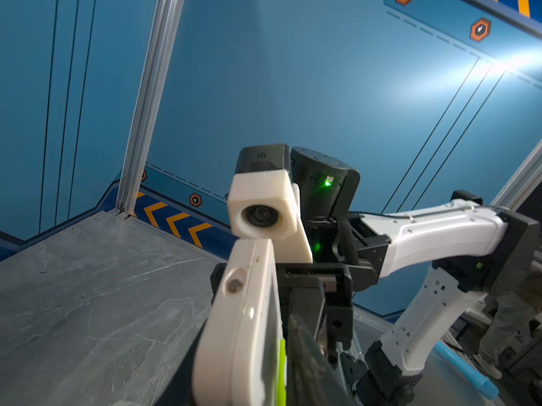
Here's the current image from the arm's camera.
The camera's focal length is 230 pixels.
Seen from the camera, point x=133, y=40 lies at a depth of 512mm.
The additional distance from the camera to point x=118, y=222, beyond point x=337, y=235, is 401mm.
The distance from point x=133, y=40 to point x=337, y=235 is 621mm.
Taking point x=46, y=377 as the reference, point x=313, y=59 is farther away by 290mm.
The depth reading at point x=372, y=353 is 484mm.
